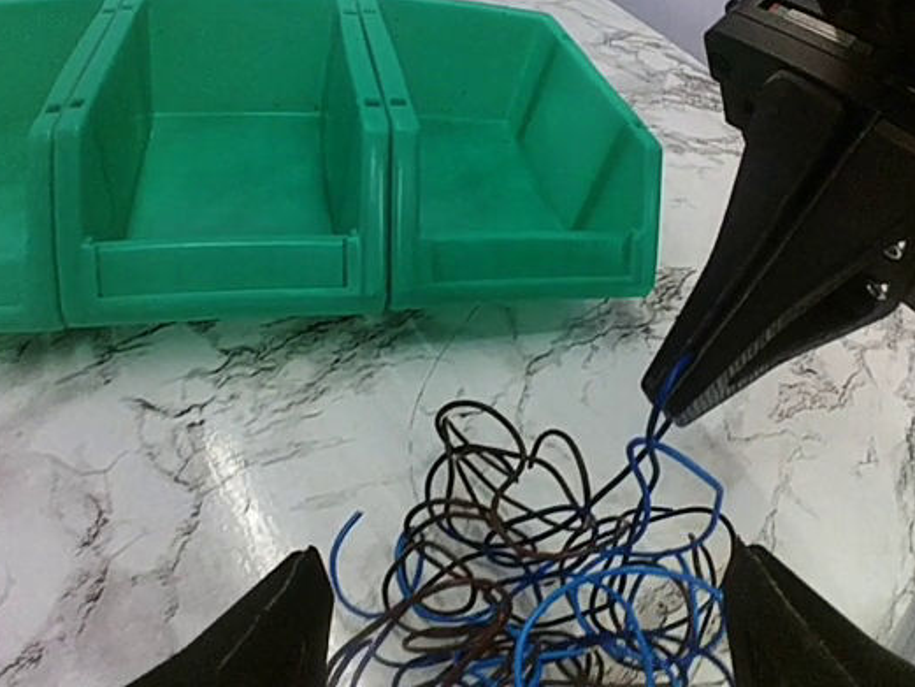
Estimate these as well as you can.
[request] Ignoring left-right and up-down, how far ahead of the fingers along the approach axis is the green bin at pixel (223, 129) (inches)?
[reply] Around 9.3 inches forward.
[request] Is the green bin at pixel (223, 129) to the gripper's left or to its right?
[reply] Left, judging by the image.
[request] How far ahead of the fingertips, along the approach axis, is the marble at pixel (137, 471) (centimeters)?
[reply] Around 6.1 centimeters to go.
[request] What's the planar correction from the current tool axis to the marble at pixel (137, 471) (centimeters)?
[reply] The sideways and vertical offset from the gripper's axis to the marble at pixel (137, 471) is 13.2 centimeters to the left and 4.3 centimeters down.
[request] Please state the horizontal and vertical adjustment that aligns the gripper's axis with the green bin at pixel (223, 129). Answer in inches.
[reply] In the gripper's frame, pointing the fingers straight at the green bin at pixel (223, 129) calls for a shift of 6.5 inches to the left and 1.6 inches up.
